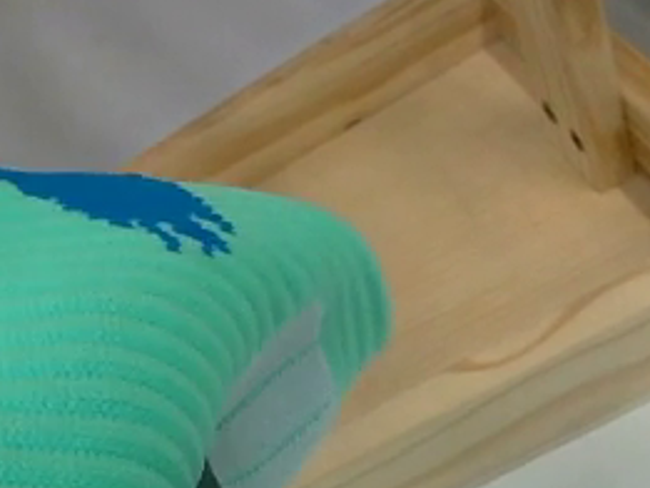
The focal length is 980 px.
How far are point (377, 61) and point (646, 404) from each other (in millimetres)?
226

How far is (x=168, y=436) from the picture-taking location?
4.04 inches

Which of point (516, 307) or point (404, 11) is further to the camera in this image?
point (404, 11)

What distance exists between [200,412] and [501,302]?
0.324 metres

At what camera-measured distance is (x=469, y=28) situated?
52.3cm

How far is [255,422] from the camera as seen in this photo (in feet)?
0.458

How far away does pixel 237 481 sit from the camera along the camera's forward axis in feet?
0.456

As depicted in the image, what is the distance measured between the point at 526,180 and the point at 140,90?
0.246 metres

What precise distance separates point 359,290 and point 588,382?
218 mm

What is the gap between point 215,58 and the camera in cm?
59.6

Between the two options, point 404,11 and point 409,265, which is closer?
point 409,265

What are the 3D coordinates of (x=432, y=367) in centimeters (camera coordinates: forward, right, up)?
(41.3, 4.3, -5.2)

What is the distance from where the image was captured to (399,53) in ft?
1.698

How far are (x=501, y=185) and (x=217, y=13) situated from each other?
0.212m

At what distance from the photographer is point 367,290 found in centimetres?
16.2

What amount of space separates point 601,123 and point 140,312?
0.337 m

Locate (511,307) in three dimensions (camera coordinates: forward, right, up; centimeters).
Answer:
(41.8, 7.5, -2.7)

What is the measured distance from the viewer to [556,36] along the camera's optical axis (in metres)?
0.386

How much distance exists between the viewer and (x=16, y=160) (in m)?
0.586

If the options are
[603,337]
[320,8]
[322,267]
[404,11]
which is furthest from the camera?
[320,8]

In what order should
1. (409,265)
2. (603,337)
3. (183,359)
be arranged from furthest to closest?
(409,265) > (603,337) > (183,359)

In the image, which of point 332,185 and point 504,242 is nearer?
point 504,242

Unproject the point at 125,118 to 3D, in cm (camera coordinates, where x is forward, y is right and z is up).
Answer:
(59.6, -12.3, 7.7)
